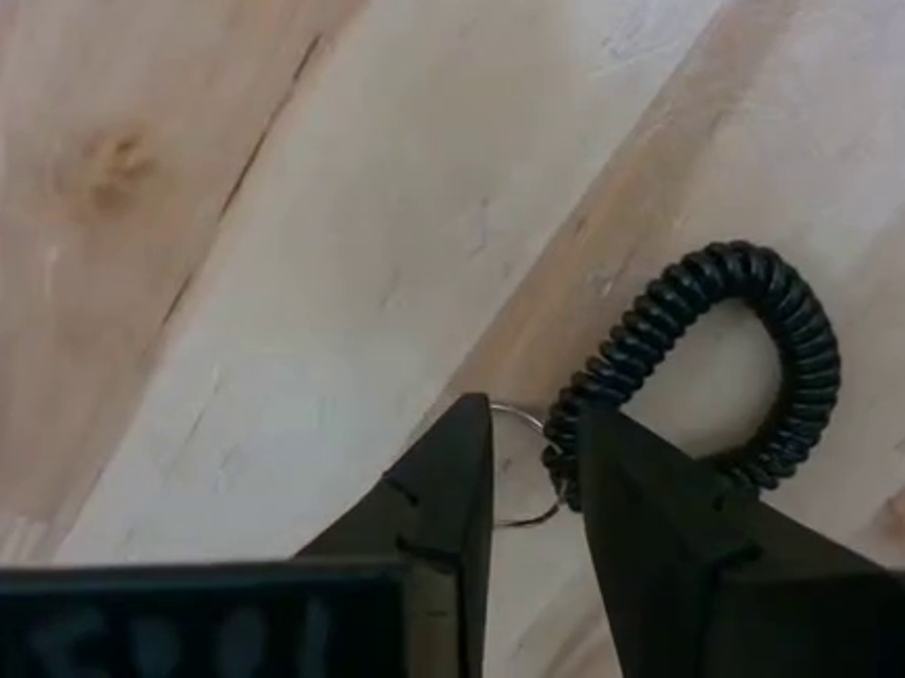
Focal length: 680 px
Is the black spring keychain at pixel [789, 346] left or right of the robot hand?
right
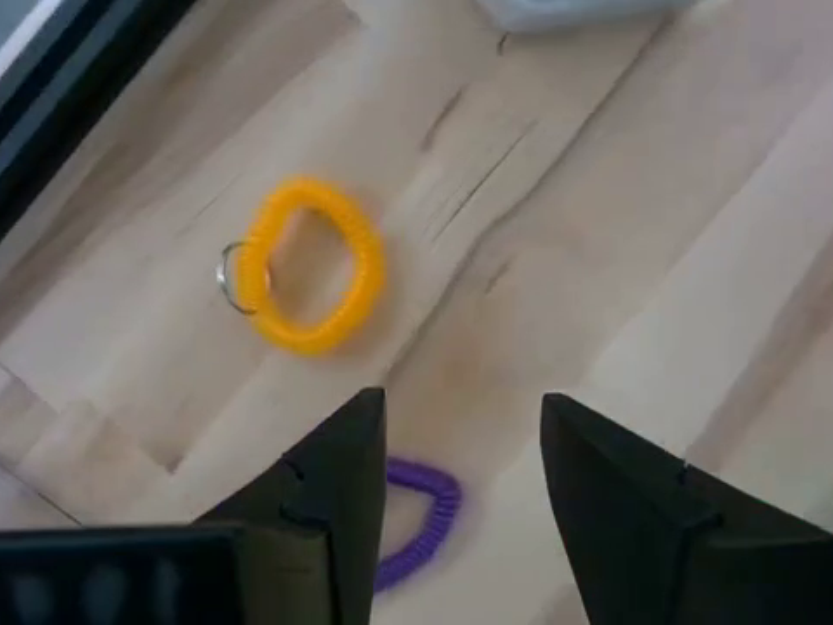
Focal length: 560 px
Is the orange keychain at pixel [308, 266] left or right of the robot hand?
left
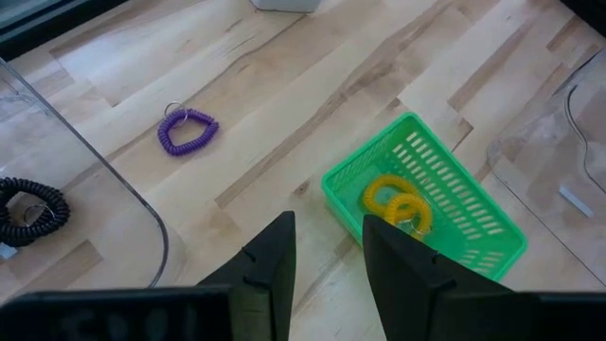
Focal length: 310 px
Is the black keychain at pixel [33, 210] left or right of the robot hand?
left
